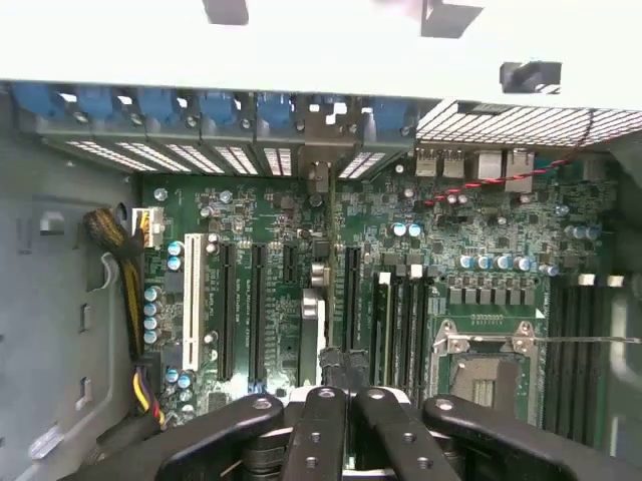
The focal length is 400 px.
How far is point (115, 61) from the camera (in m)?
0.106
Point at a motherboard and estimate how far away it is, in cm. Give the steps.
Pixel: (268, 275)
Endpoints: (145, 290), (549, 291)
Apparent span = sqrt((549 - 145)^2 + (291 - 290)^2) = 404 px
True span ≈ 27.2 cm
Depth = focal length * true span / apparent span = 400 * 27.2 / 404 = 26.9 cm
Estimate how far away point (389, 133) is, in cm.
15.3
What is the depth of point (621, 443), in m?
0.268
